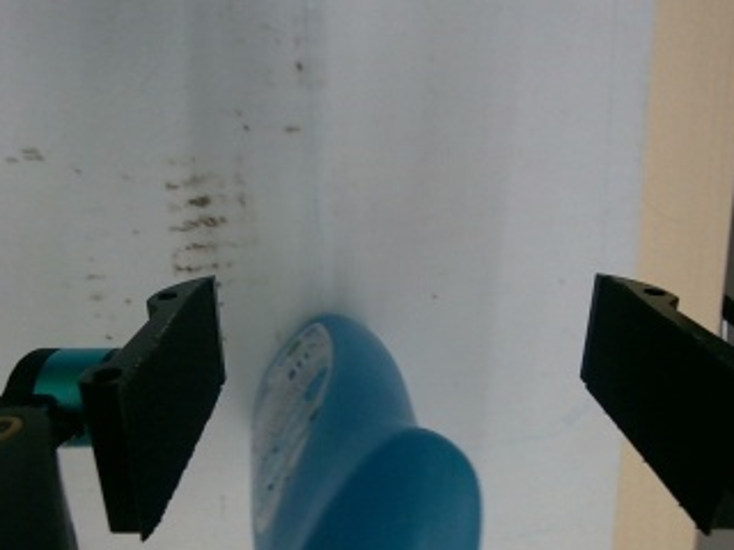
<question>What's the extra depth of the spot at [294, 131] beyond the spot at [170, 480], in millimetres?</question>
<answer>183 mm.</answer>
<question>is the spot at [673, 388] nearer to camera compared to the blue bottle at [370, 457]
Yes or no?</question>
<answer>Yes.</answer>
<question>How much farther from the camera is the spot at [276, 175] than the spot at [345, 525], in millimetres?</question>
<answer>135 mm.</answer>
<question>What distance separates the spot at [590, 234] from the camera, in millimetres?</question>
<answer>312 mm.</answer>
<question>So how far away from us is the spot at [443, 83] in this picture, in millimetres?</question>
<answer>274 mm.</answer>
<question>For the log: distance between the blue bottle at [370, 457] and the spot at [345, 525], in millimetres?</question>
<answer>19 mm.</answer>
